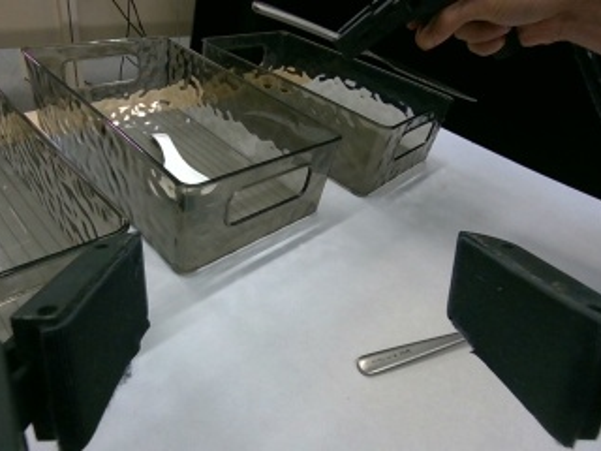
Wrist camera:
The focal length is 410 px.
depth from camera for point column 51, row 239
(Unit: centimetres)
27.4cm, roughly.
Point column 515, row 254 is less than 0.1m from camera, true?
yes
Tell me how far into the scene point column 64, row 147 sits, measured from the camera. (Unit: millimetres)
Point column 64, row 147 sits about 351mm away.
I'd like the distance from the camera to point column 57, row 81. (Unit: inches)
Roughly 12.2in.
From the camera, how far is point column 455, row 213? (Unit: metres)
Close to 0.427m.
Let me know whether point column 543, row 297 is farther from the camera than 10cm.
no
